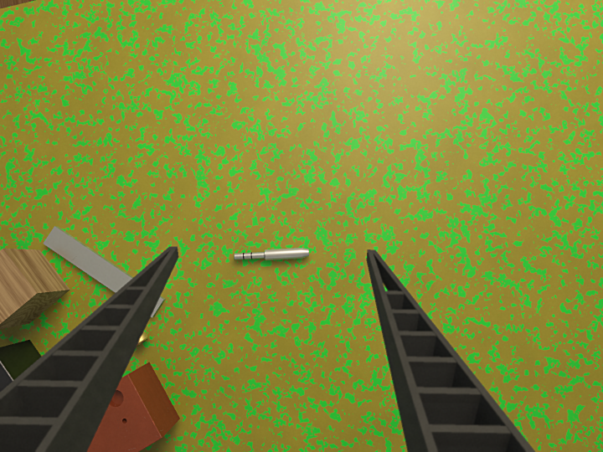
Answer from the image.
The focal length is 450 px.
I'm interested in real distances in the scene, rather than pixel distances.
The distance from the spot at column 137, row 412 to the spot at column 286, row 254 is 0.18 meters.
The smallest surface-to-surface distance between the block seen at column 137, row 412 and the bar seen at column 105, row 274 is 0.04 meters.
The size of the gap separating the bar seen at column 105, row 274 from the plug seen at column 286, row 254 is 0.08 meters.
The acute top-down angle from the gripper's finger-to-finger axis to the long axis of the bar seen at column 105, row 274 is 32°.
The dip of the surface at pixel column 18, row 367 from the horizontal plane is 90°.
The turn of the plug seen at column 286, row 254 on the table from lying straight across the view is 3°.
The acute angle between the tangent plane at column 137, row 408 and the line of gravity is 90°.
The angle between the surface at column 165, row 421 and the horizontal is 90°.
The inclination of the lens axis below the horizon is 84°.
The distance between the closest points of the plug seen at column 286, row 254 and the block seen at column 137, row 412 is 0.13 meters.
